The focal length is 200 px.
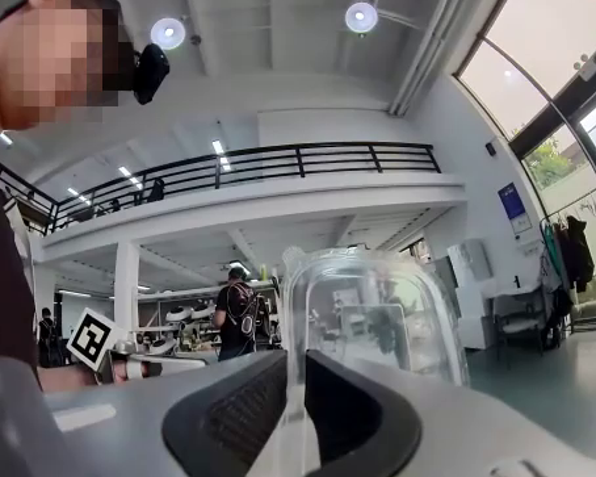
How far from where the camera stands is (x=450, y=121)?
2.726m

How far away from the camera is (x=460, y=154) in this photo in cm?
270.3

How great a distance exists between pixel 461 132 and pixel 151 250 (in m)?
5.916

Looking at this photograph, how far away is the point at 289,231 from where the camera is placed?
3.675m

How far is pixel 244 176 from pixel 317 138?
1.481 metres

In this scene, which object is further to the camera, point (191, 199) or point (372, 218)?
point (372, 218)

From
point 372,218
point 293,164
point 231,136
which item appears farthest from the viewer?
point 231,136

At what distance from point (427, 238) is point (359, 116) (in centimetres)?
291.9

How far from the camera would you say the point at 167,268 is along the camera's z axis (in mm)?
3971

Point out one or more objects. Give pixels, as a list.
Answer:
- clear plastic container (368, 306)

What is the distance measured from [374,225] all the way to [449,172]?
176.9 centimetres

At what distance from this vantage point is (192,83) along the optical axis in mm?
3541

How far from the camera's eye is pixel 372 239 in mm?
4982

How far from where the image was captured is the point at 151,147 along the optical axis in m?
4.715

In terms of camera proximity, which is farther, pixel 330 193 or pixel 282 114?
pixel 282 114

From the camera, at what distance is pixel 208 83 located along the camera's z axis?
11.689ft

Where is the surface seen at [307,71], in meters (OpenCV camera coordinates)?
(0.217, -3.753, 3.763)

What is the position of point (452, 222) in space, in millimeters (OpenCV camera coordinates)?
(2823, -331, 3102)
